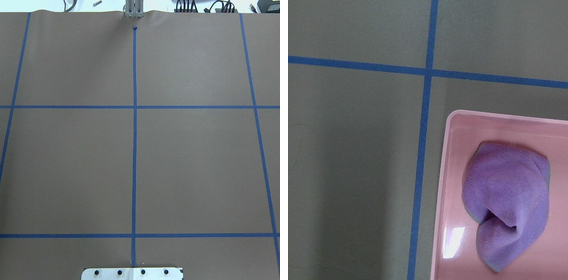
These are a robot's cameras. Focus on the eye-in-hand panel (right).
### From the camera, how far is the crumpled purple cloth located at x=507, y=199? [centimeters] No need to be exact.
30 centimeters

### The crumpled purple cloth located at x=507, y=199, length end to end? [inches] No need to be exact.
7 inches

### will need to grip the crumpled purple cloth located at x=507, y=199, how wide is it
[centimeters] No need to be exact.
11 centimeters

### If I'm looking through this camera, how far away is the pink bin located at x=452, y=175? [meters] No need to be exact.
0.38 meters

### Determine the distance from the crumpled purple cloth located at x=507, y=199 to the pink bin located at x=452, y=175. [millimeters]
102 millimeters

